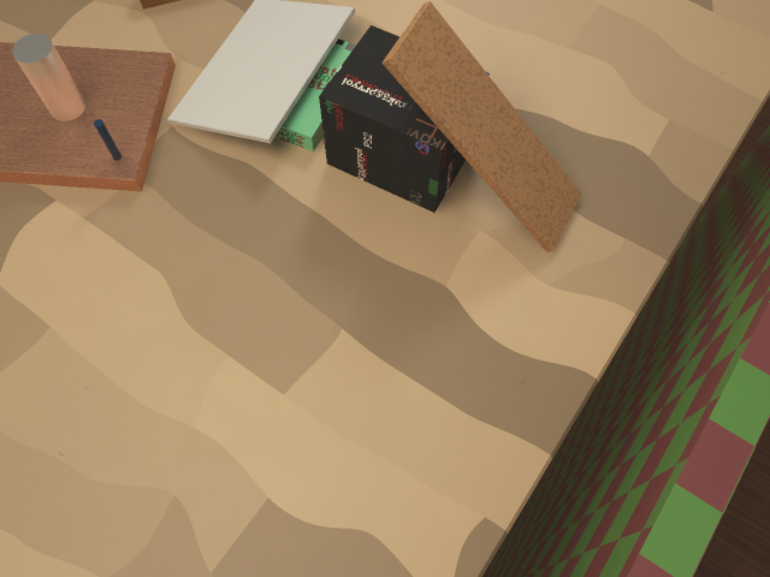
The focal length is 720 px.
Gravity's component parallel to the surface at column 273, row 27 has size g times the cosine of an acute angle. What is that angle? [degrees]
74 deg
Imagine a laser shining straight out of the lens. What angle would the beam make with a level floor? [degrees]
65 deg
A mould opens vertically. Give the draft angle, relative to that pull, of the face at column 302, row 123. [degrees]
90 deg
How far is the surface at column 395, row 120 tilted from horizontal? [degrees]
1 deg
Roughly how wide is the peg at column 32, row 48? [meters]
0.023 metres
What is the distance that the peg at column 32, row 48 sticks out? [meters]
0.053 metres
